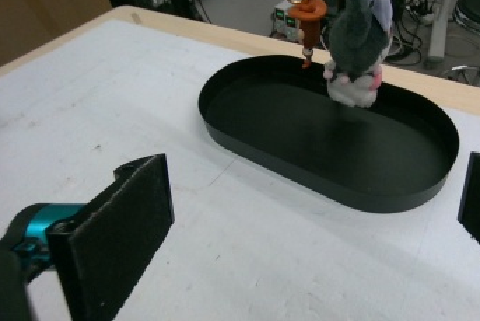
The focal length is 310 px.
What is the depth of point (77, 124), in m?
0.403
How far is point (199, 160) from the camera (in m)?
0.340
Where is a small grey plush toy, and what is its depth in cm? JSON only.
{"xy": [360, 37], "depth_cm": 26.5}
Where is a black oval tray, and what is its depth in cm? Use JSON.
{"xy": [370, 156], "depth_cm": 32.2}
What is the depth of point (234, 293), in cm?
24.3
